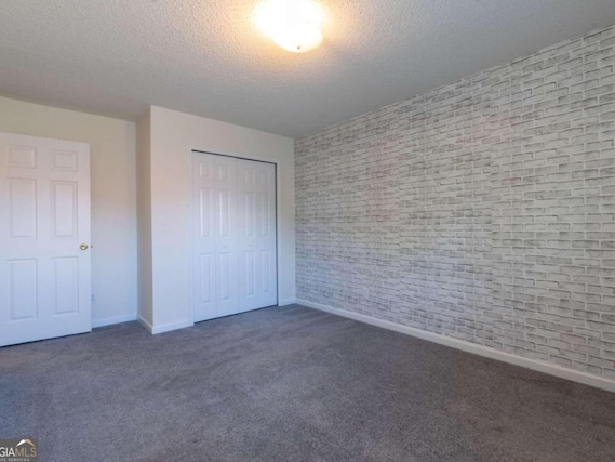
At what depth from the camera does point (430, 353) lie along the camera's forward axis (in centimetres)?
293

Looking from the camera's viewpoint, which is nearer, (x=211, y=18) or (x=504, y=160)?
(x=211, y=18)

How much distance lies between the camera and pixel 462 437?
1.76 meters

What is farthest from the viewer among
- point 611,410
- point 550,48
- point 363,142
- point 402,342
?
point 363,142

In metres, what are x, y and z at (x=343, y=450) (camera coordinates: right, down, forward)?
(0.19, 1.14, 1.68)

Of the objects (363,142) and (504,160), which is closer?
(504,160)

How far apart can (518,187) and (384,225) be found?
4.55 ft

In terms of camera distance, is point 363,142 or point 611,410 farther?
point 363,142

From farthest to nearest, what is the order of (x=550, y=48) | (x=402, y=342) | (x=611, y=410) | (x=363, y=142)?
(x=363, y=142), (x=402, y=342), (x=550, y=48), (x=611, y=410)

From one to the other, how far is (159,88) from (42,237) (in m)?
1.96

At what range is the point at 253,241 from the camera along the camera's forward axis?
454 centimetres

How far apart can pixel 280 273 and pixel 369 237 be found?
1566 millimetres

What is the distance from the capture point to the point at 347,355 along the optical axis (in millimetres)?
2916

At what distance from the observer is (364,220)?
389 centimetres

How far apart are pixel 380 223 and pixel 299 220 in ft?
4.90

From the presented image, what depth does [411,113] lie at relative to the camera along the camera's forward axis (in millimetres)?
3376

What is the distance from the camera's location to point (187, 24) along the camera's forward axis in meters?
2.15

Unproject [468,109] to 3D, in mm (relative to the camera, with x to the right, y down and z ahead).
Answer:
(1468, -1101, 2909)

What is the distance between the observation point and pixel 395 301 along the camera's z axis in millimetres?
3564

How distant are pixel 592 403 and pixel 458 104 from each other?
2.51 metres

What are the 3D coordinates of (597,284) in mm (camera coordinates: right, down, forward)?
(2052, 375, 2243)

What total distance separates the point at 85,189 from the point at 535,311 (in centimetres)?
451

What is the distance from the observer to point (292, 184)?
489 centimetres
